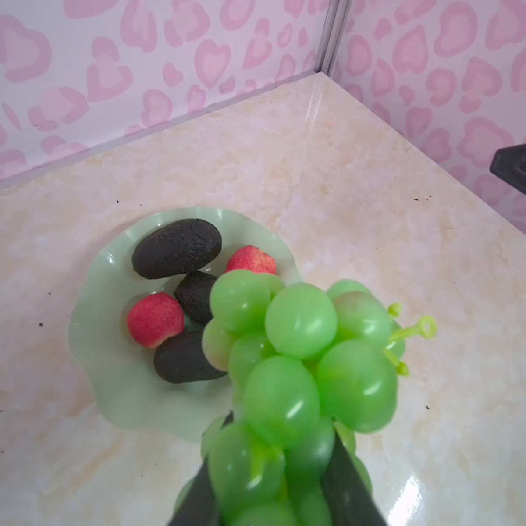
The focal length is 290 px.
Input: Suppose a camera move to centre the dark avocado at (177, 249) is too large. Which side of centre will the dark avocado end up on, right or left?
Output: right
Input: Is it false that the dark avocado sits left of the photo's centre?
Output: no
